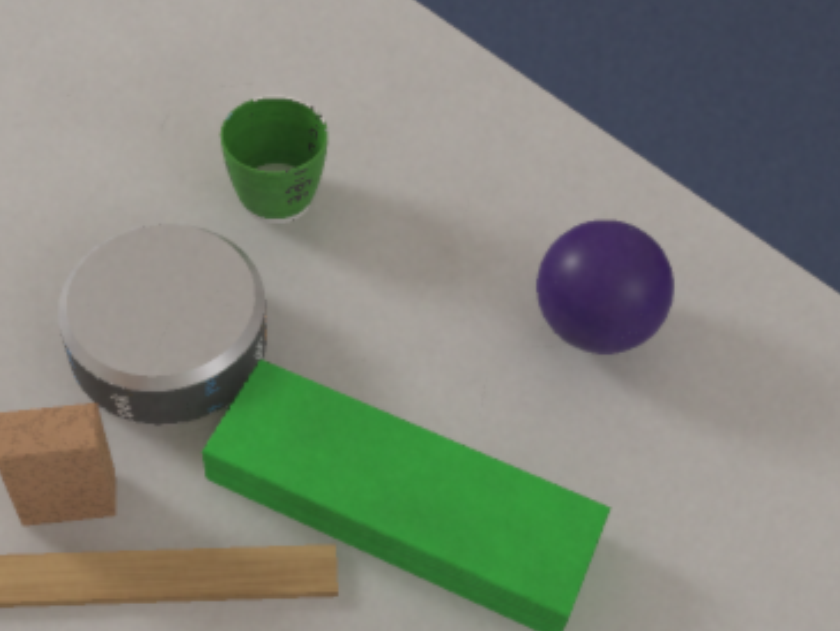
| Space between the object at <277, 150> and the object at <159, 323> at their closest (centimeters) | 3 cm |
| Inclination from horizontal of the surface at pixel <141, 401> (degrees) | 90 degrees |
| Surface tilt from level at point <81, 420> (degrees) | 1 degree |
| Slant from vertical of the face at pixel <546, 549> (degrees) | 90 degrees |
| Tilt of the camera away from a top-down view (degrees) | 36 degrees |
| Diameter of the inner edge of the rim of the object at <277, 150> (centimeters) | 5 cm |
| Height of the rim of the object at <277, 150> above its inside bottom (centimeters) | 4 cm |
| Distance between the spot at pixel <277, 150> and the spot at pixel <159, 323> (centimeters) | 13 cm |
